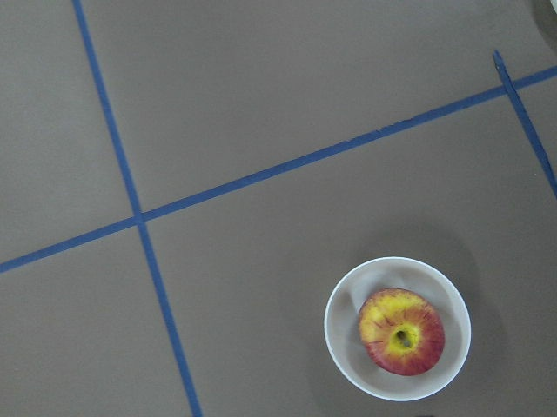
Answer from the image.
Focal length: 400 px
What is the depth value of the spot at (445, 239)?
Roughly 39.4 cm
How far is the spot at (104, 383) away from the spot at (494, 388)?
Roughly 38.4 cm
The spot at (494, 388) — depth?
Roughly 37.1 cm
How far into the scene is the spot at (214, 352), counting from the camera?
Roughly 40.8 cm
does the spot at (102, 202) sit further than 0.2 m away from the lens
Yep
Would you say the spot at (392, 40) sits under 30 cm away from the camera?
Nope
